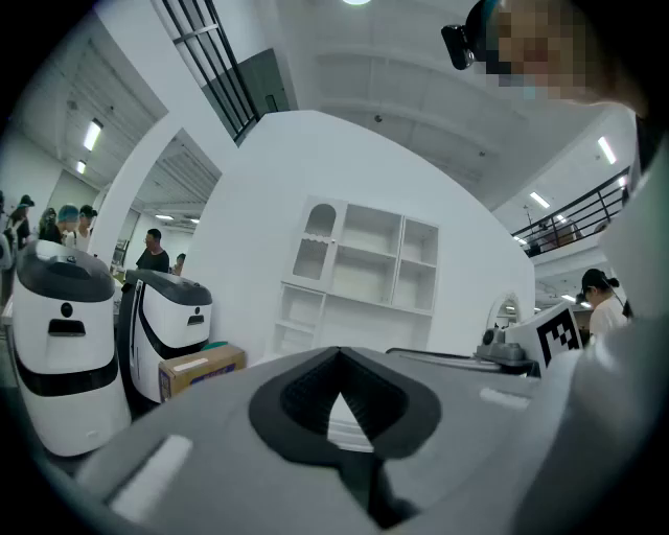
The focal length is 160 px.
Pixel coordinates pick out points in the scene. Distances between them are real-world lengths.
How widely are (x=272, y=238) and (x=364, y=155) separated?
133.4cm

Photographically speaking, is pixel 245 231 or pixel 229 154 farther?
pixel 229 154

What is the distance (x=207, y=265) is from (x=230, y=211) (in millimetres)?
594

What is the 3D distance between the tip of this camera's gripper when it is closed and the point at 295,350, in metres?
1.184

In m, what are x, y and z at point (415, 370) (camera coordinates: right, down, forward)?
(0.040, 0.052, 0.067)

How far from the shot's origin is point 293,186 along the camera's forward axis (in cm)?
141.4

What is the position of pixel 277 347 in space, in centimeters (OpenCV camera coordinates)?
(-41.7, 56.0, 101.9)

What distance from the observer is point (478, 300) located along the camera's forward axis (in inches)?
45.33

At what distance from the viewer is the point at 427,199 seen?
1.376 meters

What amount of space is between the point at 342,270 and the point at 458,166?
2.109m

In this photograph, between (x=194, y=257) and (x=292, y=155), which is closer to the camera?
(x=194, y=257)

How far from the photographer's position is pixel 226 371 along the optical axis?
2.630 ft

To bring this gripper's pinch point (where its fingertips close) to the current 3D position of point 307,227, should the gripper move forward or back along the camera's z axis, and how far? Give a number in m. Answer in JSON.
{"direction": "forward", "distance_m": 0.931}

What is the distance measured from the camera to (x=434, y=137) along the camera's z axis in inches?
56.75

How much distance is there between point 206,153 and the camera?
1.207m

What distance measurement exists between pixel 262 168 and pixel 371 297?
175.9 cm

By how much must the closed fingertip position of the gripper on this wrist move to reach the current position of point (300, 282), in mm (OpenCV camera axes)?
(-227, 31, 841)

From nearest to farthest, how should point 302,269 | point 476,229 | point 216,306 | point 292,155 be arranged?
point 302,269 < point 216,306 < point 476,229 < point 292,155

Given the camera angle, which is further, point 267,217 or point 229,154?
point 229,154

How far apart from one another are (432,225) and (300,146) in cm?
166.3

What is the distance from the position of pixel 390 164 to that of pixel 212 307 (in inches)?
89.26

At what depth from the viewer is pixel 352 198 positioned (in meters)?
1.370

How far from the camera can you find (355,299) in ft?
3.070

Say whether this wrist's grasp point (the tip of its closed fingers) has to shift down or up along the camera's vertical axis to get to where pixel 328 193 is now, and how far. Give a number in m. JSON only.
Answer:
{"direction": "up", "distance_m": 0.755}

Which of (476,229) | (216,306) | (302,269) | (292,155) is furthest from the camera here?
(292,155)

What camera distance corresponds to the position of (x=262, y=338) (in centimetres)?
112.1

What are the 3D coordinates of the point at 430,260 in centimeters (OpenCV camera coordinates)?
(70.0, -6.2, 107.4)
